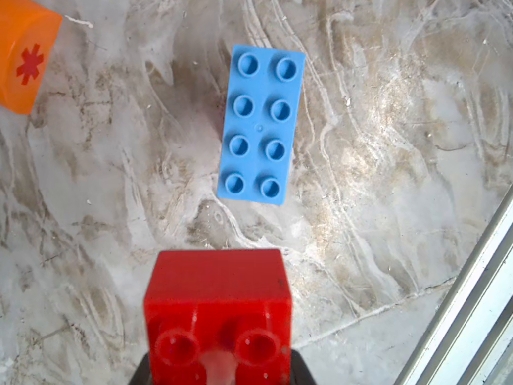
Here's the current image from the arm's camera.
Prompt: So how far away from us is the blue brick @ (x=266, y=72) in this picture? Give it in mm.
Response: 143

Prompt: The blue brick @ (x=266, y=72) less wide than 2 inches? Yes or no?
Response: yes

